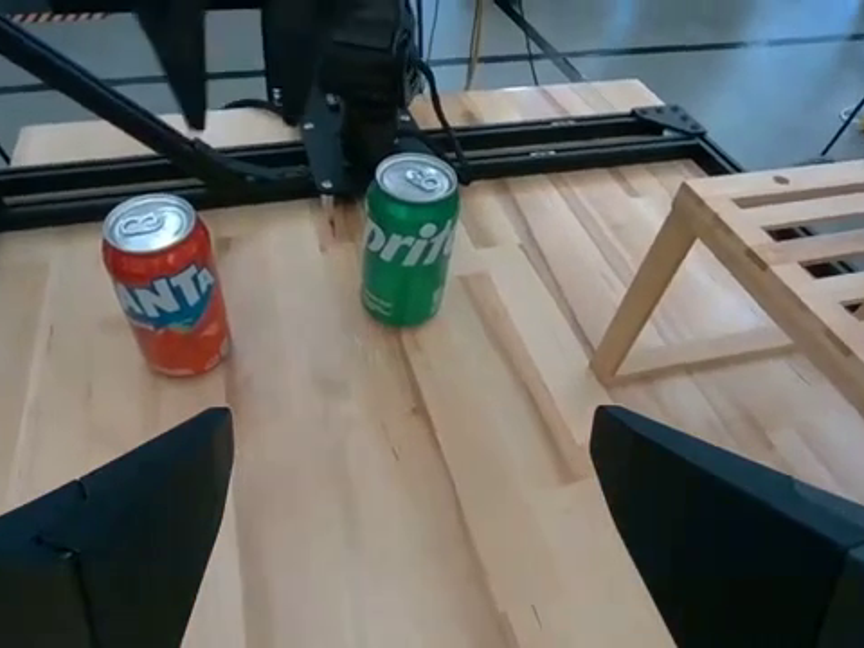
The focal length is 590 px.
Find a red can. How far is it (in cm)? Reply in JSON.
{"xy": [155, 245], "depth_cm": 33.9}
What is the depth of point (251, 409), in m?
0.410
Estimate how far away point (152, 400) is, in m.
0.413
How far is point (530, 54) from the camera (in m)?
2.744
